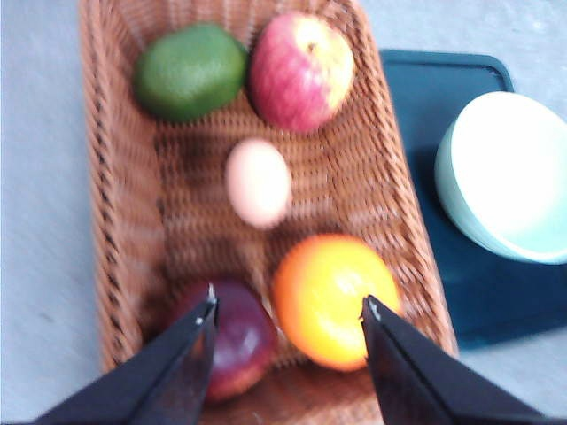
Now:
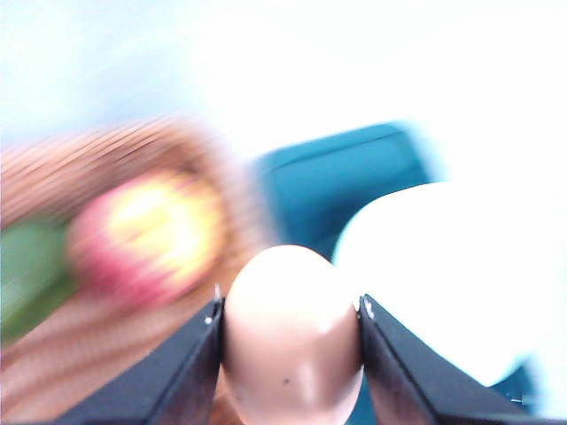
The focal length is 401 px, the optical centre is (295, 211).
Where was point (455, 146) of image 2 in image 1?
[545, 94]
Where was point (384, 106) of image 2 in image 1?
[490, 44]
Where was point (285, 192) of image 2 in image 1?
[399, 88]
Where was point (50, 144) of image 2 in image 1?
out of view
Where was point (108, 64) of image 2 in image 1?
out of view
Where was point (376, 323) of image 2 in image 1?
on the gripper
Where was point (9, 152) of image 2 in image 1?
out of view
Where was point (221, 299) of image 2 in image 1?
on the gripper
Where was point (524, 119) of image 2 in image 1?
out of view
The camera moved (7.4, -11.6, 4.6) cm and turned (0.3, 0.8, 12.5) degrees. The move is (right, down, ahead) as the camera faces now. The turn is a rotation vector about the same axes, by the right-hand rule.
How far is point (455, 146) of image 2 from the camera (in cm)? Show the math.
Match in image 1: (545, 94)
Lens distortion: small
Without the rotation = (545, 94) rotated by (-0.3, -0.8, -12.5) degrees = (506, 47)
Parallax in y = 47 − 146 = -99 px
Pixels from centre = 47 − 211 = -164 px
Depth = (focal length × move down − pixels from centre × move ahead) ÷ parallax = (401 × (-11.6) − (-164) × 4.6) ÷ (-99) = (-4651.6 − (-754.4)) ÷ (-99) = -3897.2 ÷ (-99) = 39.4 cm
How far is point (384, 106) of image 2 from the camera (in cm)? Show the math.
Match in image 1: (490, 44)
Lens distortion: small
Without the rotation = (490, 44) rotated by (-0.3, -0.8, -12.5) degrees = (443, 10)
Parallax in y = 10 − 106 = -96 px
Pixels from centre = 10 − 211 = -201 px
Depth = (focal length × move down − pixels from centre × move ahead) ÷ parallax = (401 × (-11.6) − (-201) × 4.6) ÷ (-96) = (-4651.6 − (-924.6)) ÷ (-96) = -3727 ÷ (-96) = 38.8 cm
